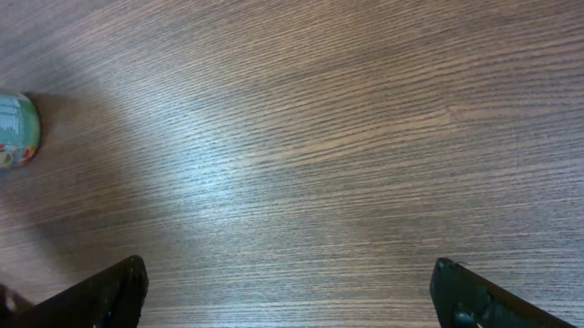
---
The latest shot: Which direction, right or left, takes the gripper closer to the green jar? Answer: Left
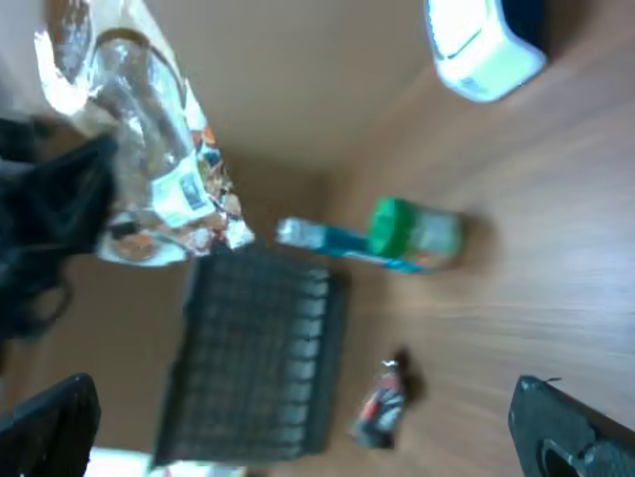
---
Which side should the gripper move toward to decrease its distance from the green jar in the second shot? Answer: Right
